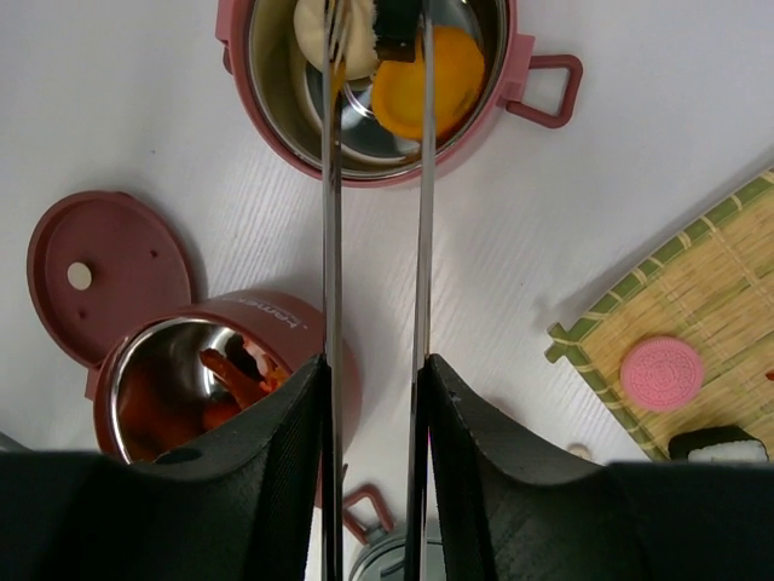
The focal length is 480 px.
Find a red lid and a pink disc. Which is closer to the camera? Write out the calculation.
Red lid: at (109, 269), depth ≈ 36.3 cm
Pink disc: at (662, 372), depth ≈ 27.1 cm
Depths: 27.1 < 36.3
Answer: pink disc
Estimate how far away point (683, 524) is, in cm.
3.1
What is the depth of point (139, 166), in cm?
34.3
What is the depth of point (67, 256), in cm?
36.8
